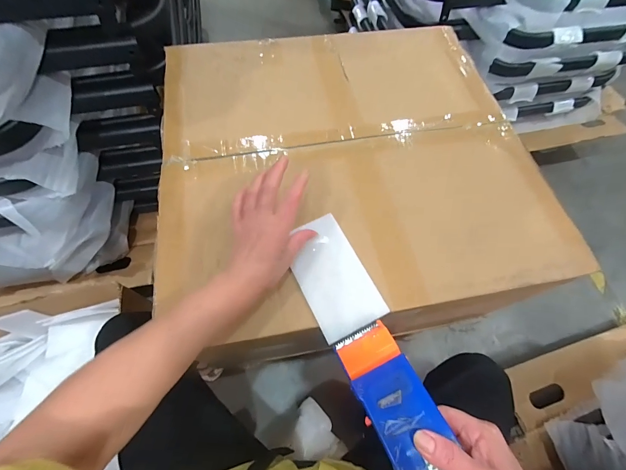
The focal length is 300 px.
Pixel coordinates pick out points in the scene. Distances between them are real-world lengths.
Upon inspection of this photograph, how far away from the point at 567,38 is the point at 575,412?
0.939 meters

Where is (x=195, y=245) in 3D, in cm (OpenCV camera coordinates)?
(-15.0, 1.3, 38.8)

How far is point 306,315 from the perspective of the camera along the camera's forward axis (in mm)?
346

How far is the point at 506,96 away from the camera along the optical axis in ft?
3.177

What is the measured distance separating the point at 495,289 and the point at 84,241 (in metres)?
0.799

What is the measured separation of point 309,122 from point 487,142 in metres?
0.278

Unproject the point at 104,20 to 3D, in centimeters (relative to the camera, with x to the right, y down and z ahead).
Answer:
(-32.4, -33.2, 47.3)

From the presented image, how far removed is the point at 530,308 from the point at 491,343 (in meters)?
0.156

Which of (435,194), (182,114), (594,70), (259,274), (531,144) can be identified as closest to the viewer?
(259,274)

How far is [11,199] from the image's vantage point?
565 millimetres

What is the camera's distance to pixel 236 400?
0.797 m

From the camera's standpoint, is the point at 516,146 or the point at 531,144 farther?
the point at 531,144

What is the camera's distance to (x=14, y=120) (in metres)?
0.475

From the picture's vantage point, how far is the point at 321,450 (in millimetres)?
509

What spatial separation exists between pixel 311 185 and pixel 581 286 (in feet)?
3.507

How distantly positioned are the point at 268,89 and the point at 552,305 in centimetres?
100.9

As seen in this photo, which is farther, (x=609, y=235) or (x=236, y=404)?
(x=609, y=235)

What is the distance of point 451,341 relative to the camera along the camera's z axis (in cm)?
90.0

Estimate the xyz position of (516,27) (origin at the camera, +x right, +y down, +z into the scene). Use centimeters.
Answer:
(53.9, -54.8, 80.6)

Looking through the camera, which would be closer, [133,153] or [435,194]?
[435,194]

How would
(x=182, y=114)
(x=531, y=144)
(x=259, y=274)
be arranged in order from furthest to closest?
(x=531, y=144) > (x=182, y=114) > (x=259, y=274)

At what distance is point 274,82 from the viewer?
0.537 meters

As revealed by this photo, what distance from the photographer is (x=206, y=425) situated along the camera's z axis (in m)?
0.452
